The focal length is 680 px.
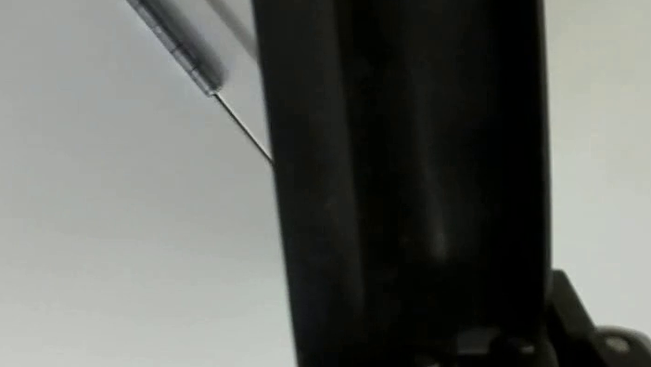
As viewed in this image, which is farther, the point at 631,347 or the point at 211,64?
the point at 211,64

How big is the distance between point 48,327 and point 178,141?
0.22 m

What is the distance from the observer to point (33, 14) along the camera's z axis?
27.21 inches

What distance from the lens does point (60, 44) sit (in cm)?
68.8

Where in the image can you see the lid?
[407, 139]

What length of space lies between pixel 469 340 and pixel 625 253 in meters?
0.55

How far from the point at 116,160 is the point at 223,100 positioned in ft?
0.38

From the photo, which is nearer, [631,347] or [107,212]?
[631,347]

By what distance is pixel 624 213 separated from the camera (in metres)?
0.65

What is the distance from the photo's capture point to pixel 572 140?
0.65 metres

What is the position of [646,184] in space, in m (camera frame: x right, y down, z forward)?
(0.318, 0.000, 0.646)

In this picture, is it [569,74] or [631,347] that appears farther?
[569,74]

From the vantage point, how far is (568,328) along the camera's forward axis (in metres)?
0.13

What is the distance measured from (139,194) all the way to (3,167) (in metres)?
0.13

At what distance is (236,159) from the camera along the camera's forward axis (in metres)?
0.67

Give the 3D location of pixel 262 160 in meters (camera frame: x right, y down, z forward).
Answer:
(-0.059, -0.021, 0.671)

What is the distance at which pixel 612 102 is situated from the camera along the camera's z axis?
64.6cm

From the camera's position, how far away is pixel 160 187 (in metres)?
0.68
